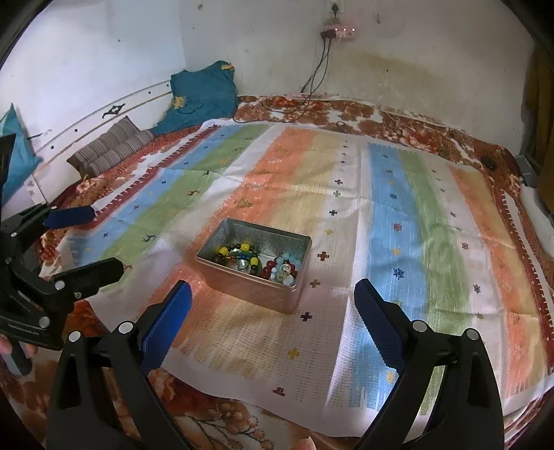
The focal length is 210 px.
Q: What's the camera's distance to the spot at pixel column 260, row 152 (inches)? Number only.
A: 24.5
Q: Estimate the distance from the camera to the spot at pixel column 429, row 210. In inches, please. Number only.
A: 16.5
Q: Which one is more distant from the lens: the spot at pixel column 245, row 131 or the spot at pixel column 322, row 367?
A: spot at pixel column 245, row 131
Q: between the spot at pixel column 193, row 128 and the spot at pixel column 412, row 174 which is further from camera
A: spot at pixel column 193, row 128
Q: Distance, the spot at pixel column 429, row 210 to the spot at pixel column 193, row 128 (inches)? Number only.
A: 37.9
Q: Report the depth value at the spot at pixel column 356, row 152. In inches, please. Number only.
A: 24.4
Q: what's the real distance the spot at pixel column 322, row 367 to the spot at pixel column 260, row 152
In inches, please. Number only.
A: 22.8
